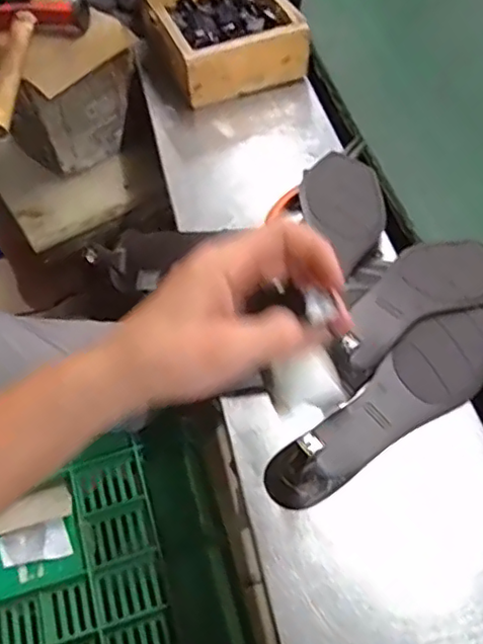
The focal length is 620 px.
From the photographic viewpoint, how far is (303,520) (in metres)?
0.45

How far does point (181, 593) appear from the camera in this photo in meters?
0.71

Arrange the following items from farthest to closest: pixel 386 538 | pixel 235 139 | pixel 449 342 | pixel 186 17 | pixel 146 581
pixel 186 17 → pixel 235 139 → pixel 146 581 → pixel 449 342 → pixel 386 538

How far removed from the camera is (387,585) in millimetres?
409

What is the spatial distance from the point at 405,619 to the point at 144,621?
12.80 inches

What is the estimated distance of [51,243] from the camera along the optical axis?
32.20 inches

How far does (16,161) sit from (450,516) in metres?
0.71

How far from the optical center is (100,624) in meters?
0.61

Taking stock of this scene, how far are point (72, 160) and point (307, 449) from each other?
571mm

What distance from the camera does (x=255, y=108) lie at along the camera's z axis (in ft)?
2.44

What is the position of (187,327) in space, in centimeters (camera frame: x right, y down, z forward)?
(-2.5, 0.3, 29.6)

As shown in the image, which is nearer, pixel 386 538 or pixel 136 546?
pixel 386 538

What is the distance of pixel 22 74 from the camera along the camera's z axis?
2.476ft

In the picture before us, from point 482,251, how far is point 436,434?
0.20 metres

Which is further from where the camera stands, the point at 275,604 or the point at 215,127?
the point at 215,127

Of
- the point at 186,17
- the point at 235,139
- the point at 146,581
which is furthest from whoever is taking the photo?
the point at 186,17

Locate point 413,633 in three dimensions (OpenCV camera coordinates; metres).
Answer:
(0.113, 0.203, 0.387)

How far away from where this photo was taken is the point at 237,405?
0.51 m

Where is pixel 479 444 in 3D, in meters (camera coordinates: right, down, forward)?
(0.188, 0.096, 0.479)

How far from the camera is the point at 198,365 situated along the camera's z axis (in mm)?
300

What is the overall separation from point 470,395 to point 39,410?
1.126ft

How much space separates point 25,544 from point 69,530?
4.9 cm

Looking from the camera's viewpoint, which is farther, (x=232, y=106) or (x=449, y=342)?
(x=232, y=106)
